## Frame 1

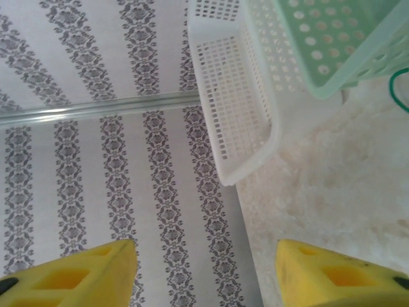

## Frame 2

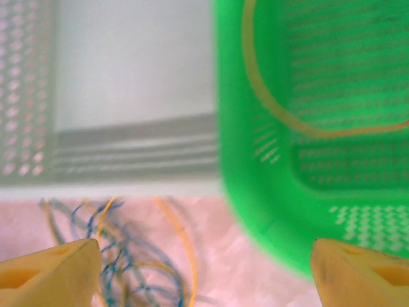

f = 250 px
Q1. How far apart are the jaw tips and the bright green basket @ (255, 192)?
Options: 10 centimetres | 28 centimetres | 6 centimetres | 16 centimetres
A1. 6 centimetres

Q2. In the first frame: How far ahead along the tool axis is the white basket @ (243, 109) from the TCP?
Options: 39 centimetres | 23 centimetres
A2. 39 centimetres

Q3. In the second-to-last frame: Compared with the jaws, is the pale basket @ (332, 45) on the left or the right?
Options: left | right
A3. right

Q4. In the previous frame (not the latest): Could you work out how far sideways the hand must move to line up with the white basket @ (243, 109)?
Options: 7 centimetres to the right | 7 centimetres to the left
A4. 7 centimetres to the right

